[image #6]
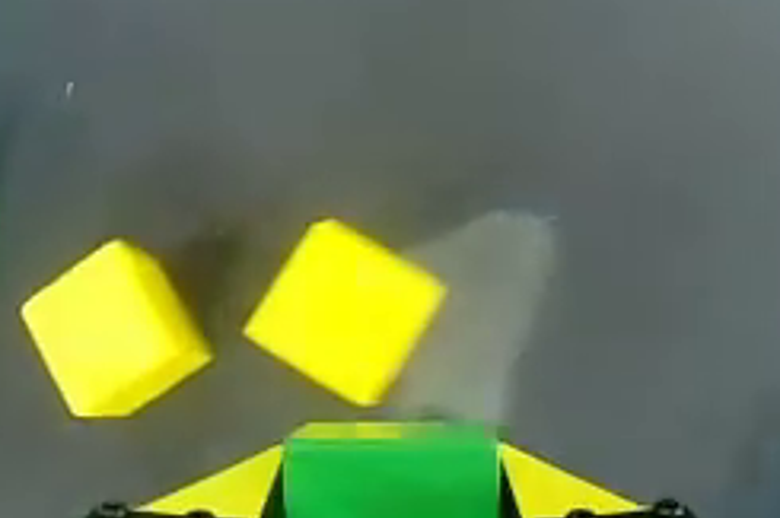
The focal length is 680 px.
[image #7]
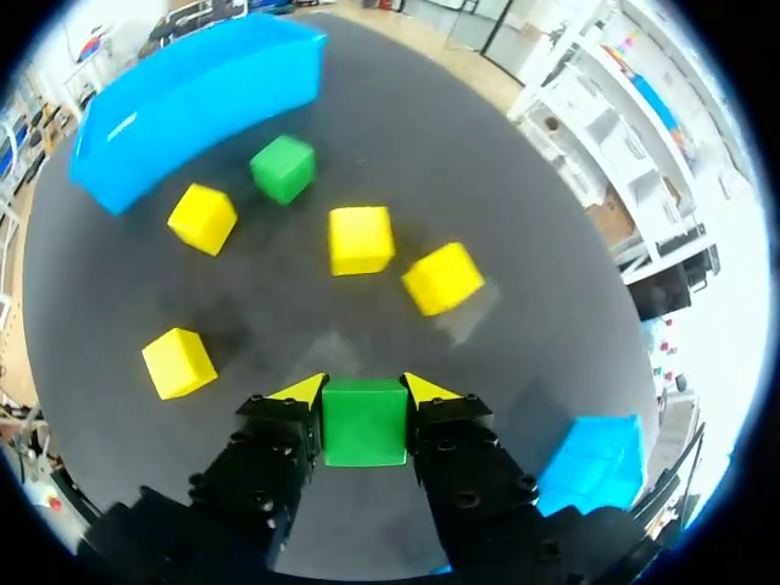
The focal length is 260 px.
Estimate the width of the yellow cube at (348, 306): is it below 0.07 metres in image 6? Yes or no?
Yes

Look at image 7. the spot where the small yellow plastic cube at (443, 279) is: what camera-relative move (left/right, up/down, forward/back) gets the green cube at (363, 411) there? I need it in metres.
Right 0.041 metres, up 0.050 metres, forward 0.047 metres

